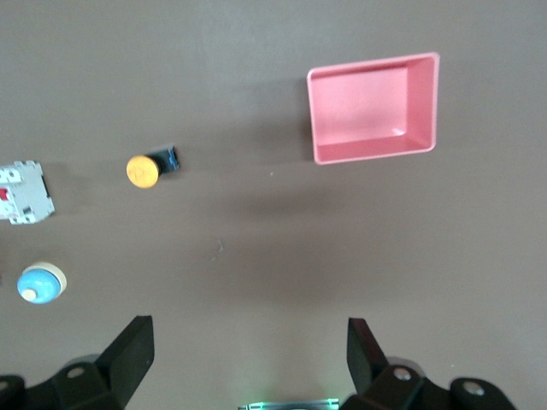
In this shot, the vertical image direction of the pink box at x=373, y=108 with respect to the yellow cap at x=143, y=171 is up.
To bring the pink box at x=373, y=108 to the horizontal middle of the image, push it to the left.
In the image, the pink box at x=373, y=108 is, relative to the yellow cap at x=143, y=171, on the right.
